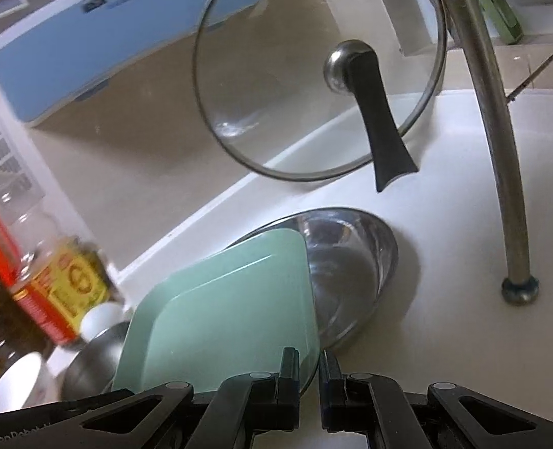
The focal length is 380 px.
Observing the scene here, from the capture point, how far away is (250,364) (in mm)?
166

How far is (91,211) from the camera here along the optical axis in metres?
0.405

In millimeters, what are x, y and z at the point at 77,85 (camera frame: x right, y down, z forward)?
(-188, -134, 310)

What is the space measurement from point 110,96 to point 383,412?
0.432 metres

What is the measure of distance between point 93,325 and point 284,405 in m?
0.407

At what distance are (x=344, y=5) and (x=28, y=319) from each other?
26.36 inches

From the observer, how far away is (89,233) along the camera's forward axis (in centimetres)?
40.9

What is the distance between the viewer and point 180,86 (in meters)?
0.439

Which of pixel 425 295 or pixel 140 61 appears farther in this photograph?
pixel 140 61

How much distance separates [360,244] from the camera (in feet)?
1.025

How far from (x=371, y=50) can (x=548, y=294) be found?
280 mm

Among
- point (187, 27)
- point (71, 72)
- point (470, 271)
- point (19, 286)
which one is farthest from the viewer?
point (19, 286)

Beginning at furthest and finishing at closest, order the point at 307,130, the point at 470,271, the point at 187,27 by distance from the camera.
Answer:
the point at 307,130 → the point at 187,27 → the point at 470,271

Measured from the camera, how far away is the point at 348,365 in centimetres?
25.0

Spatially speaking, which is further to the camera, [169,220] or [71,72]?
[169,220]

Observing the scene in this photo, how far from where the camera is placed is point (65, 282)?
1.383ft

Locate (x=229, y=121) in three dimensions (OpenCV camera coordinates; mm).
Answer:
(-62, -134, 482)

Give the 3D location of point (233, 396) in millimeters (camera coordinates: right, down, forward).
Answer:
(-11, 40, 82)

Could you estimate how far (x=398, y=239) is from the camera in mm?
347

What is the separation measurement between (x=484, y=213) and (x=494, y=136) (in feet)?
0.538

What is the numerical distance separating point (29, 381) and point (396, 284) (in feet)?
1.369

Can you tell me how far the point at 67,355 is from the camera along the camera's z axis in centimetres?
45.8

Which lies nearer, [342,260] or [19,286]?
[342,260]
